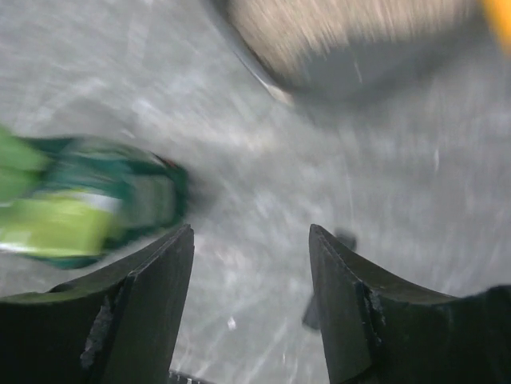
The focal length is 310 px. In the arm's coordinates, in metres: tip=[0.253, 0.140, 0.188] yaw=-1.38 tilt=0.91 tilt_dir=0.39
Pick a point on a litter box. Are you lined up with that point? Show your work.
Litter box: pixel (334, 76)
Going straight down, the gripper lands at: (300, 210)
Offset right in the image ≈ 0.034 m
Offset up in the image ≈ 0.135 m
Image right, in the arm's axes = (cos(yaw), sin(yaw)) = (cos(-1.38), sin(-1.38)) = (0.190, -0.982)
Image up, in the arm's axes = (-sin(yaw), cos(yaw)) = (0.982, 0.190)
Move = offset right · image right + offset up · image up = 0.034 · (0.190, -0.982) + 0.135 · (0.982, 0.190) = (0.139, -0.008) m
New position = tip + move = (0.253, 0.140) + (0.139, -0.008) = (0.392, 0.132) m
Distance to move = √(0.139² + (-0.008)²) = 0.139 m
Lined up (within 0.02 m)? 0.139 ≥ 0.02, so no
